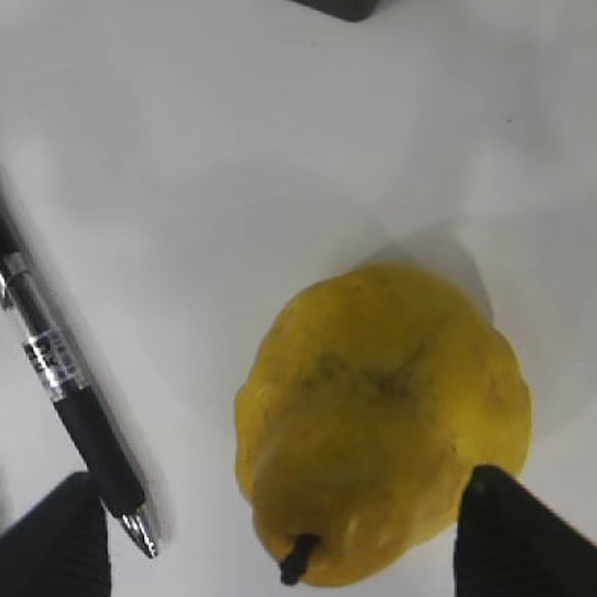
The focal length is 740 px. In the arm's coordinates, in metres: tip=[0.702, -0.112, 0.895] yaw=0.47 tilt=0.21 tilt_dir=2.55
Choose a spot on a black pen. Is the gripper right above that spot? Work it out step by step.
Black pen: at (23, 325)
Where the gripper would land: (287, 433)
Offset right in the picture ≈ -0.080 m
Offset up in the picture ≈ 0.005 m
Picture right, in the arm's axes = (cos(yaw), sin(yaw)) = (cos(0.47), sin(0.47)) = (0.892, 0.453)
Picture up, in the arm's axes = (-sin(yaw), cos(yaw)) = (-0.453, 0.892)
Move = offset right × picture right + offset up × picture up = -0.080 × (0.892, 0.453) + 0.005 × (-0.453, 0.892) = (-0.074, -0.032) m
New position = tip + move = (0.702, -0.112) + (-0.074, -0.032) = (0.628, -0.144) m
Length of the move = √((-0.074)² + (-0.032)²) = 0.081 m
Lined up (within 0.02 m)? 0.081 ≥ 0.02, so no
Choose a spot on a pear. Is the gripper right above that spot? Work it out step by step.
Pear: at (380, 415)
Where the gripper would land: (287, 433)
Offset right in the picture ≈ 0.019 m
Offset up in the picture ≈ 0.002 m
Picture right, in the arm's axes = (cos(yaw), sin(yaw)) = (cos(0.47), sin(0.47)) = (0.892, 0.453)
Picture up, in the arm's axes = (-sin(yaw), cos(yaw)) = (-0.453, 0.892)
Move = offset right × picture right + offset up × picture up = 0.019 × (0.892, 0.453) + 0.002 × (-0.453, 0.892) = (0.016, 0.010) m
New position = tip + move = (0.702, -0.112) + (0.016, 0.010) = (0.718, -0.102) m
Length of the move = √(0.016² + 0.010²) = 0.019 m
Lined up (within 0.02 m)? 0.019 < 0.02, so yes
